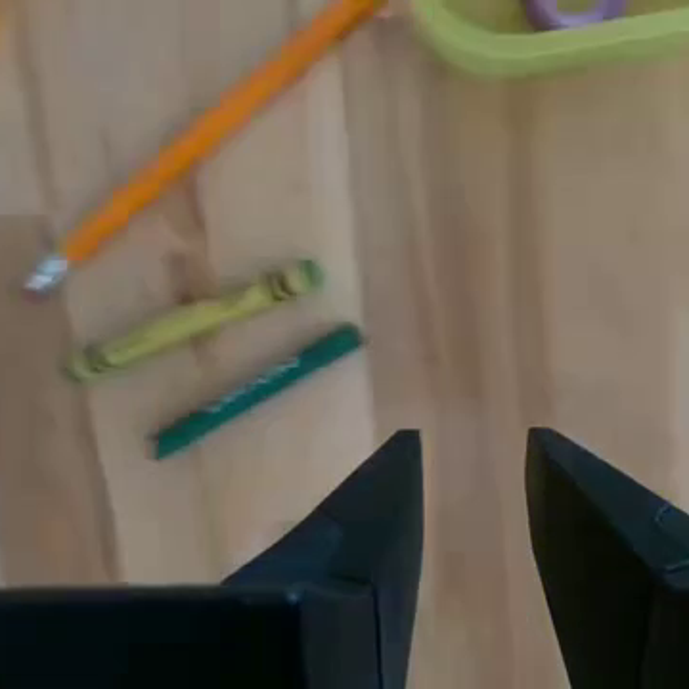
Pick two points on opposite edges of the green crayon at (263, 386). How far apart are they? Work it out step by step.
Real span: about 7.3 cm
Edge pixels: (156, 449), (358, 332)
Span in pixels = sqrt((358 - 156)^2 + (449 - 332)^2) = 233 px
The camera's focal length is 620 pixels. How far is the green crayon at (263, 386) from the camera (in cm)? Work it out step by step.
Distance from the camera = focal length * real span / span in pixels = 620 * 7.3 / 233 = 19.4 cm
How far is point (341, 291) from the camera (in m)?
0.18
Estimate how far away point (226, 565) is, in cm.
19.6
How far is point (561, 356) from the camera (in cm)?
17.8
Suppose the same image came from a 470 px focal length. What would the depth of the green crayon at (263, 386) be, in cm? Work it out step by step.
Distance from the camera = focal length * real span / span in pixels = 470 * 7.3 / 233 = 14.7 cm
